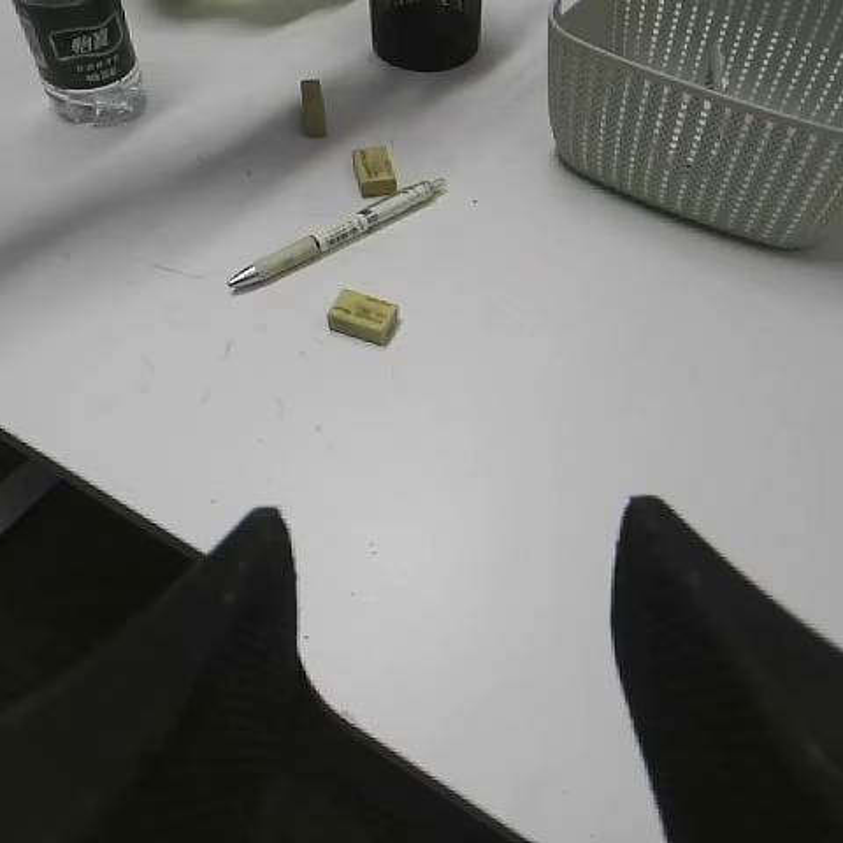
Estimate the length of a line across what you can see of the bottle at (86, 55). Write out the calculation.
Physical size: about 5.7 cm
Edge pixels: (37, 69), (132, 43)
Apparent size = sqrt((132 - 37)^2 + (69 - 43)^2) = 98 px
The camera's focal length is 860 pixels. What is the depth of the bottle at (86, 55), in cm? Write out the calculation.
Depth = focal length * physical size / apparent size = 860 * 5.7 / 98 = 50.0 cm
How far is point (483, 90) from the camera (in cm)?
58.8
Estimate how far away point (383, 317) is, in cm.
43.9
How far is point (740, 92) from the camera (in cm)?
57.6
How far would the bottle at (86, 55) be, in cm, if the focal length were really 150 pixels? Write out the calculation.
Depth = focal length * physical size / apparent size = 150 * 5.7 / 98 = 8.7 cm
